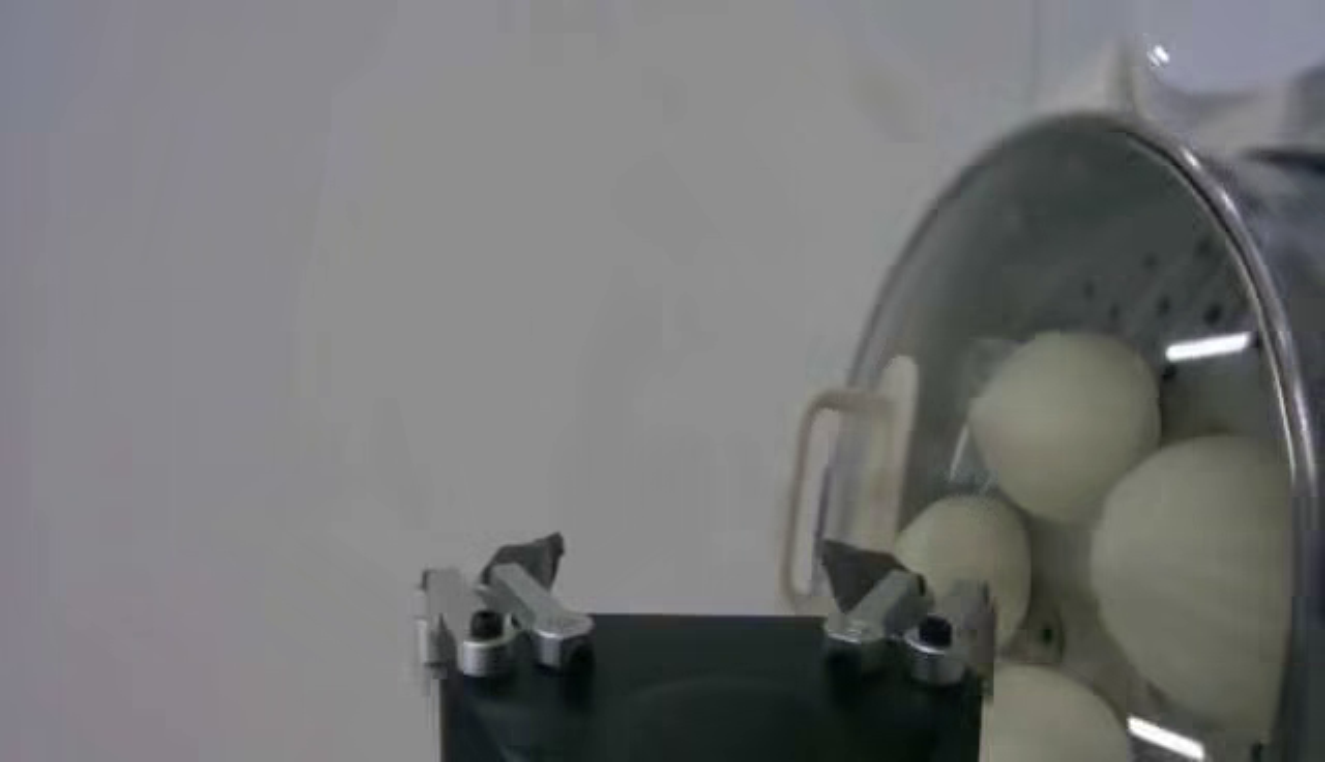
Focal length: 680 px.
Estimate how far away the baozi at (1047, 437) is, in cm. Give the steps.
Actual size ≈ 7.2 cm
Edge pixels: (1000, 488), (1130, 349)
Size in the image = √((1130 - 1000)² + (488 - 349)²) = 190 px
Distance from the camera = focal length · actual size / size in the image = 680 · 7.2 / 190 = 25.8 cm
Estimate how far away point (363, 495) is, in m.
0.597
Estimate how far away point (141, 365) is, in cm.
59.1
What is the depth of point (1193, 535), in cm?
18.2
